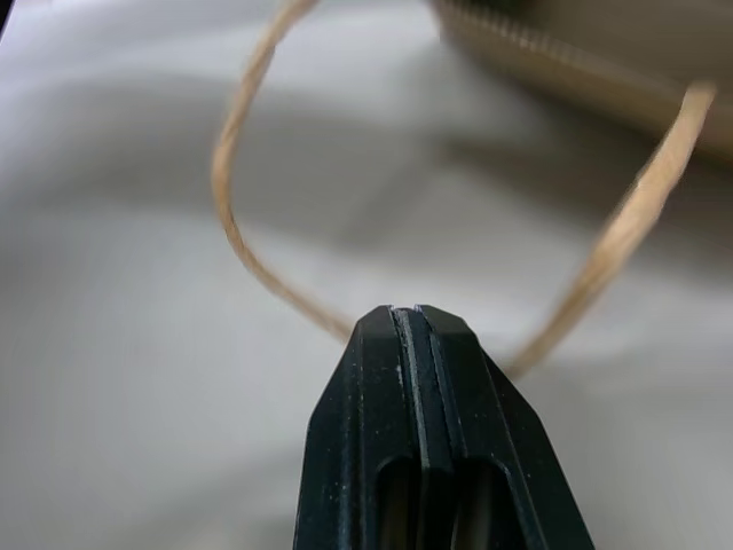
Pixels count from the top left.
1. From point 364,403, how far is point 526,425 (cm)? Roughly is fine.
About 2 cm.
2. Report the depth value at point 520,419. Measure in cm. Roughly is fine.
About 6 cm.
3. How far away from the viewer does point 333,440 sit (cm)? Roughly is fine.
About 6 cm.
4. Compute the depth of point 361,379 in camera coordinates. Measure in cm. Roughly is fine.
About 7 cm.
